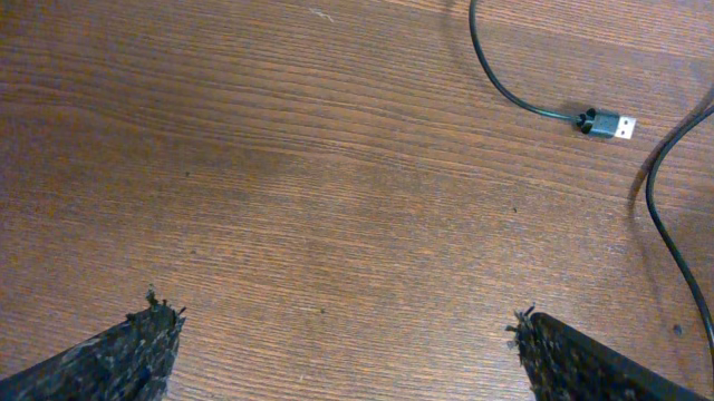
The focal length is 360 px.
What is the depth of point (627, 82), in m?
0.226
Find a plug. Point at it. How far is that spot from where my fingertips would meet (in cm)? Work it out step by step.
Where the fingertips would meet: pixel (354, 329), depth ~ 9.5 cm
Plug: pixel (604, 124), depth ~ 20.9 cm
Forward = object depth - fingertip depth = 20.9 - 9.5 = 11.4 cm
Right of the fingertips ~ 14.4 cm
Down from the fingertips ~ -7.9 cm
Straight-line distance = sqrt(forward**2 + right**2 + down**2) = sqrt(11.4**2 + 14.4**2 + (-7.9)**2) = 20.0 cm
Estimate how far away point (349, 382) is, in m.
0.180
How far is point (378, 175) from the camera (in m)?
0.202
